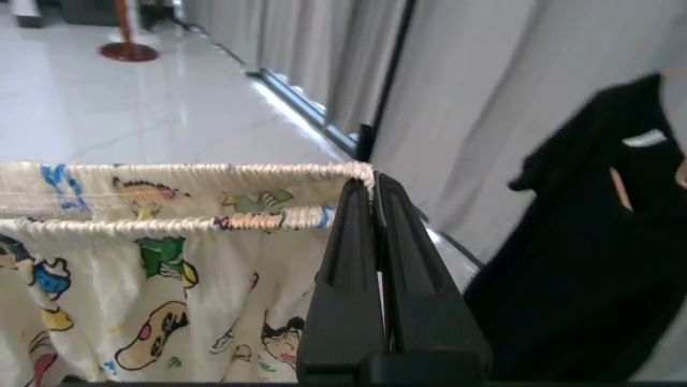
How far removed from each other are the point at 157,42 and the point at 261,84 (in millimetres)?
1083

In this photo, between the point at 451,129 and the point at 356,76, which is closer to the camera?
the point at 451,129

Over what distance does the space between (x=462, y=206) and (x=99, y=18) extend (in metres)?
3.344

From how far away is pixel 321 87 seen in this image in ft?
7.199

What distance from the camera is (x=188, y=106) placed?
85.59 inches

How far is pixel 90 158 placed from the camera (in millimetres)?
1588

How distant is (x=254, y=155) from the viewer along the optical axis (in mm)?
1908

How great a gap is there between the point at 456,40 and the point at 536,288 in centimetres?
123.0

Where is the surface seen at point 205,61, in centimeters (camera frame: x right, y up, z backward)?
(-112.4, 108.2, -283.1)

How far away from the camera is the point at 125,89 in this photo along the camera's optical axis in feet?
7.143

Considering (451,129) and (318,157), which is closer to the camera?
(451,129)

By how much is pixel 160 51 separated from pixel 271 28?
101.2 cm

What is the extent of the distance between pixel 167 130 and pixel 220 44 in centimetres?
161.8

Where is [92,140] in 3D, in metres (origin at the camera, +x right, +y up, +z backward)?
(-1.238, 0.265, -1.698)

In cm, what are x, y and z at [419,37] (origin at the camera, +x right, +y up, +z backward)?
(33.7, 68.7, -151.8)

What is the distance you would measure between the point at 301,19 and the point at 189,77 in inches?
37.44

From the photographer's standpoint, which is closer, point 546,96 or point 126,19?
point 546,96

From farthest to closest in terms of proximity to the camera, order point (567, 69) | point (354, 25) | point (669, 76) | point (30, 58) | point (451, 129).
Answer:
1. point (30, 58)
2. point (354, 25)
3. point (451, 129)
4. point (567, 69)
5. point (669, 76)

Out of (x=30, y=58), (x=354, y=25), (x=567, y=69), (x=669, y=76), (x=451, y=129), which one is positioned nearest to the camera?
(x=669, y=76)

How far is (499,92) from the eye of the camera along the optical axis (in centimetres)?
130.8

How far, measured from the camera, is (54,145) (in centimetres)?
160.0

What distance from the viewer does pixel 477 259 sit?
154.3cm

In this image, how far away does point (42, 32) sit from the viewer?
257.3cm
